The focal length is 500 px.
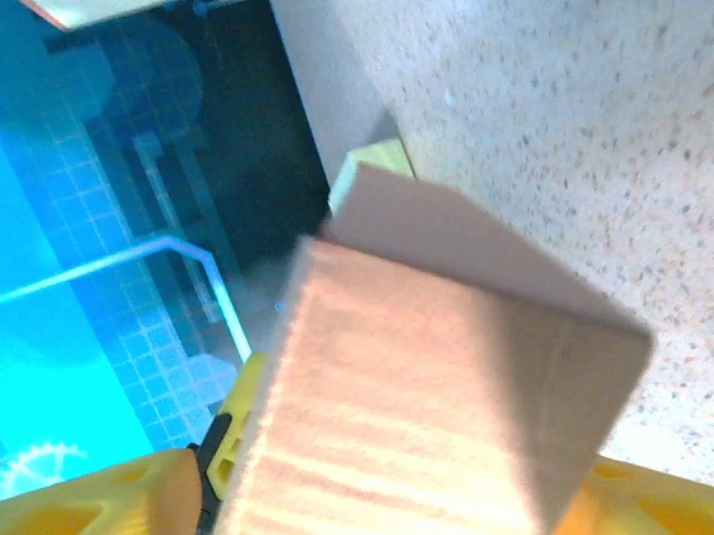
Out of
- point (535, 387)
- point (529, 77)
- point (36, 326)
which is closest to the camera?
point (535, 387)

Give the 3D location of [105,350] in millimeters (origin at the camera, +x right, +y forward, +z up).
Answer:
(-385, 758, -128)

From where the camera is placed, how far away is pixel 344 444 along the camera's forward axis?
60 millimetres

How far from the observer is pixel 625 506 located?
2.57 inches

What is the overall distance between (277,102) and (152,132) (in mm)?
186

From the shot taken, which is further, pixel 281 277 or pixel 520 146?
pixel 281 277

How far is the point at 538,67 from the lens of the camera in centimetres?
19.6

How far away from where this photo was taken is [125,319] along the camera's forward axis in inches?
29.89

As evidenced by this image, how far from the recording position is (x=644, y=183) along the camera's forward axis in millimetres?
164

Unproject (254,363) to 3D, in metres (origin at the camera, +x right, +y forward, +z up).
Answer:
(-0.041, 0.197, -0.038)

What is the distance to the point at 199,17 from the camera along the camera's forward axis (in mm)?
716

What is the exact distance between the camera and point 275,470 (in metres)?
0.062

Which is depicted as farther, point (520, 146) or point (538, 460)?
point (520, 146)

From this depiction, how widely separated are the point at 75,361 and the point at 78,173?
0.282 metres

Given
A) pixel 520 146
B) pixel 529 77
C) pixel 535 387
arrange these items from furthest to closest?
pixel 520 146, pixel 529 77, pixel 535 387

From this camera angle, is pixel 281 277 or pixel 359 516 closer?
pixel 359 516

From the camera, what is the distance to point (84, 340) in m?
0.748

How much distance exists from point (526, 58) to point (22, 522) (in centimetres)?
21.2

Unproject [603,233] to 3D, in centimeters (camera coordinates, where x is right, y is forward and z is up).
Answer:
(9.5, 19.2, 1.3)

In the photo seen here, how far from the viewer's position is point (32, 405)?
742 mm

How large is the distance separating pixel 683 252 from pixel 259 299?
27.58 inches

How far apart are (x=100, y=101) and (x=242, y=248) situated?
282 millimetres
